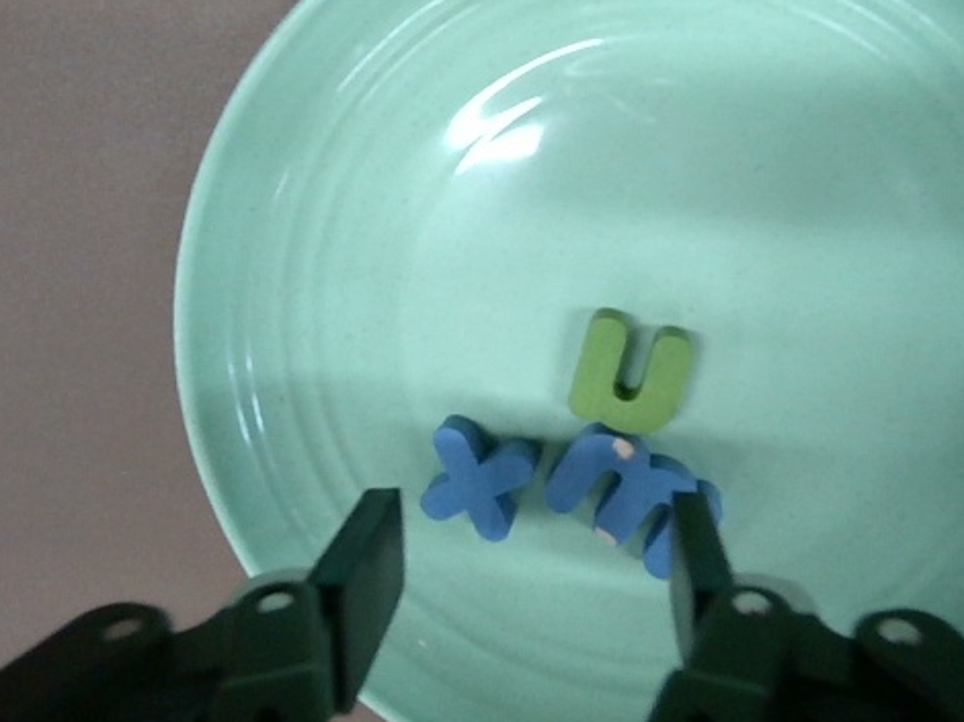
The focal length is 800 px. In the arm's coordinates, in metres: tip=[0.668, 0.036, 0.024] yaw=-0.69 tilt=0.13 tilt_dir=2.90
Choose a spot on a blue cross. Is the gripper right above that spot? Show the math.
Blue cross: pixel (480, 478)
Spot straight below the gripper: (550, 508)
Offset right in the image ≈ -0.015 m
Offset up in the image ≈ 0.010 m
Image right, in the arm's axes = (cos(yaw), sin(yaw)) = (cos(-0.69), sin(-0.69)) = (0.771, -0.637)
Image up, in the arm's axes = (-sin(yaw), cos(yaw)) = (0.637, 0.771)
Move = offset right * image right + offset up * image up = -0.015 * (0.771, -0.637) + 0.010 * (0.637, 0.771) = (-0.005, 0.017) m
New position = tip + move = (0.668, 0.036) + (-0.005, 0.017) = (0.663, 0.053) m
Length of the move = sqrt((-0.005)^2 + 0.017^2) = 0.018 m
Lined up (within 0.02 m)? 0.018 < 0.02, so yes
